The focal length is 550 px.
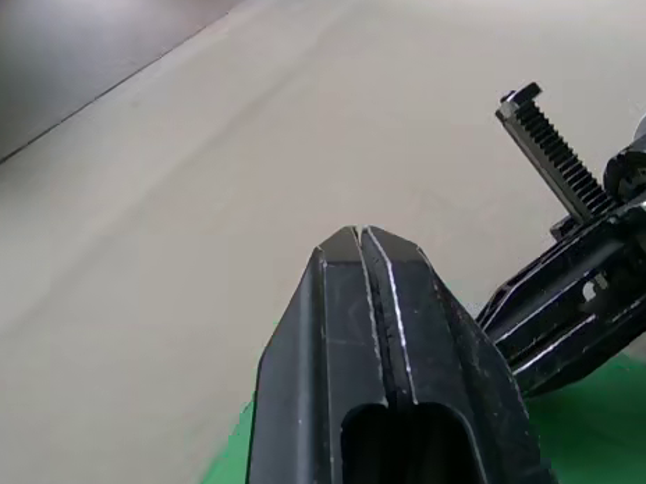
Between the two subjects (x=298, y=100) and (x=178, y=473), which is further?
(x=298, y=100)

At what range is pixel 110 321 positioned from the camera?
16.4 centimetres

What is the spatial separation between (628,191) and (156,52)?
0.21 m

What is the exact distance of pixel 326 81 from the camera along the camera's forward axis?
26.8 centimetres

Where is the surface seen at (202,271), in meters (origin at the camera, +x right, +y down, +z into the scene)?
(-0.040, 0.010, 0.182)

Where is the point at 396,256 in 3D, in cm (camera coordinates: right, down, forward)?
(1.0, 0.2, 7.7)

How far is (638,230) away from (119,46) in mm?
231

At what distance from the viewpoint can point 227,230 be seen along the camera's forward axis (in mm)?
194

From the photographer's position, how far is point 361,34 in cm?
31.2

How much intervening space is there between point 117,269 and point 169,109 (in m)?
0.09

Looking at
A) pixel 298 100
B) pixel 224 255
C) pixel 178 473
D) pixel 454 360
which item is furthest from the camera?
pixel 298 100

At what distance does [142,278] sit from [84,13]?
6.73 inches

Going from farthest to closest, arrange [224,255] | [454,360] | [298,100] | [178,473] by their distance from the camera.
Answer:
[298,100] → [224,255] → [178,473] → [454,360]

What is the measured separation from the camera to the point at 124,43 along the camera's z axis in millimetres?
258

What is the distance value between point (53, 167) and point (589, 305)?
0.600 feet

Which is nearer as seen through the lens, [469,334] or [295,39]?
[469,334]

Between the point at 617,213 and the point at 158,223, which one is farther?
the point at 158,223

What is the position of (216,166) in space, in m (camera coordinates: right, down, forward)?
(-0.041, -0.030, 0.212)

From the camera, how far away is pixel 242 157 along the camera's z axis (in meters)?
0.22

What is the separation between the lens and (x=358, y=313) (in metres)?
0.07

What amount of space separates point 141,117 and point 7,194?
0.06 m

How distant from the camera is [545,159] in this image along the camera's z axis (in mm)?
171

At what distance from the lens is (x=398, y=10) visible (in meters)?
0.35
